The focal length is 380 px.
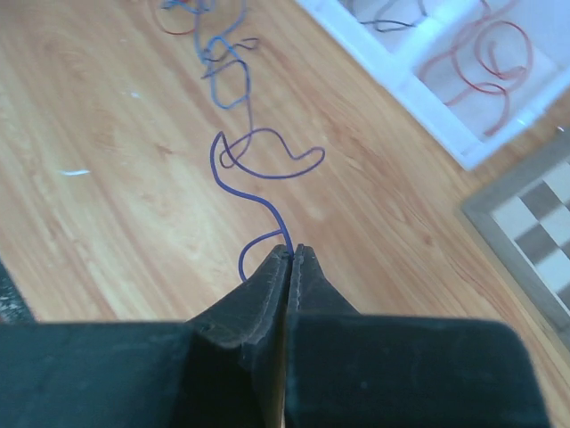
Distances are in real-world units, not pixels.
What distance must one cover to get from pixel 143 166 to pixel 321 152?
191mm

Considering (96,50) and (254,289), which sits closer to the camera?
(254,289)

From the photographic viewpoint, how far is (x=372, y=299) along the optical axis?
1.236ft

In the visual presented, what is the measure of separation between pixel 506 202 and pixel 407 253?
106mm

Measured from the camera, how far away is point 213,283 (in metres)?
0.391

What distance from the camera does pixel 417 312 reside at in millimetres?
371

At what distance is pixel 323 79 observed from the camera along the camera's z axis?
16.50 inches

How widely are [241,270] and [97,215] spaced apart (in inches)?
6.52

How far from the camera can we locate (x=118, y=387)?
0.101 feet

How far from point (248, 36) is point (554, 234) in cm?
38.0

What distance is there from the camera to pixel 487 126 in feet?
1.286

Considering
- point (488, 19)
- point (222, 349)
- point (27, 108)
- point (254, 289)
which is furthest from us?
point (27, 108)

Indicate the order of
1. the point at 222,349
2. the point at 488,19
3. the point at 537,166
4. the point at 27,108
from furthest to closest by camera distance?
the point at 27,108 > the point at 488,19 > the point at 537,166 > the point at 222,349

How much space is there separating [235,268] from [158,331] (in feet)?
1.192

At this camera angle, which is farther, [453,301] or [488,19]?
[488,19]

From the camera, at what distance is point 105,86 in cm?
43.7

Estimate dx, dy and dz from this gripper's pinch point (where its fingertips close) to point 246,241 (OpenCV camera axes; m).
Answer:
(-0.041, 0.011, 0.247)

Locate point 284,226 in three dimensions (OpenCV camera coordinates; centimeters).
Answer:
(0.0, 1.2, 39.5)

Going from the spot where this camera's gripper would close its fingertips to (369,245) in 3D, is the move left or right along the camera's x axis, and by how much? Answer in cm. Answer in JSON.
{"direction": "right", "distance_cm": 8.5}

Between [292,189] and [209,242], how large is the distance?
0.101 m

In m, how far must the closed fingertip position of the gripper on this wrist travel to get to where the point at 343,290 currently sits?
0.245

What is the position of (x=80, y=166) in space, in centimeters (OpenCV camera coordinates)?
(-22.1, -5.2, 42.3)

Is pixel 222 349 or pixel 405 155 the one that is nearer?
pixel 222 349

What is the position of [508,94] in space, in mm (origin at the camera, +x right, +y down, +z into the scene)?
(240, -128, 396)

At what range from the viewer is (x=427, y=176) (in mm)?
393

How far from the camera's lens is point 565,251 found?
34.5 cm

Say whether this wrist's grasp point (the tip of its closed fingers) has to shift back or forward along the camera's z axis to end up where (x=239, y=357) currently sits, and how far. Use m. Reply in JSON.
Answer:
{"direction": "back", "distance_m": 0.104}
